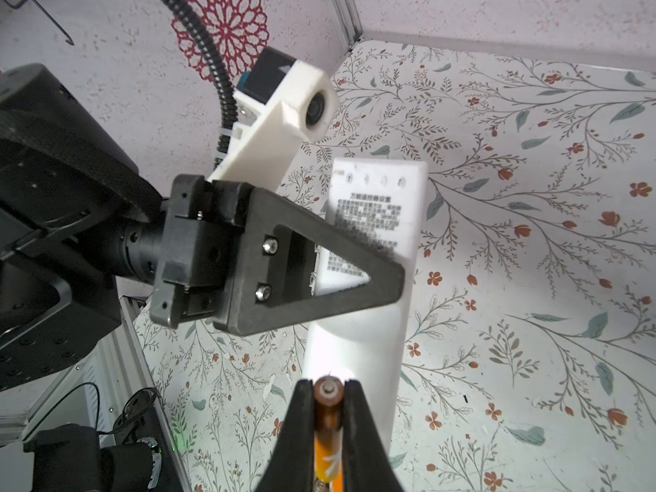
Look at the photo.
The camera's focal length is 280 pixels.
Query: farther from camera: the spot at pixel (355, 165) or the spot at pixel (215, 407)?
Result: The spot at pixel (215, 407), I'd say.
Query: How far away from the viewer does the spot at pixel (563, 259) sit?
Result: It's roughly 27.7 cm from the lens.
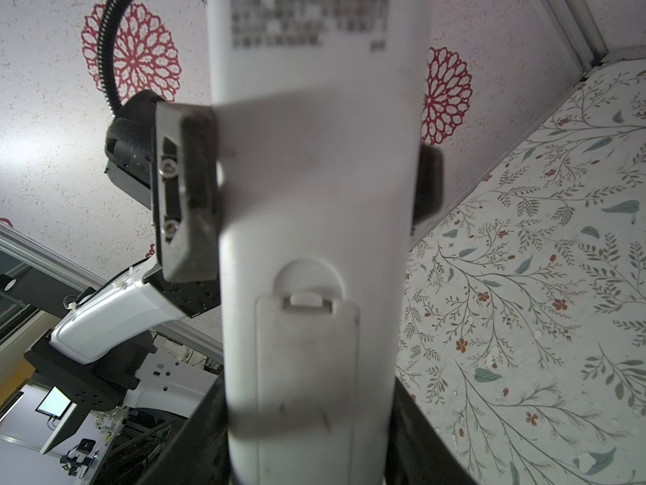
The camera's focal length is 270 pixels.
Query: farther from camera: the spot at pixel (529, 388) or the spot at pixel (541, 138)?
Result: The spot at pixel (541, 138), I'd say.
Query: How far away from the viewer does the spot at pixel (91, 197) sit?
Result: It's roughly 55.3 cm from the lens.
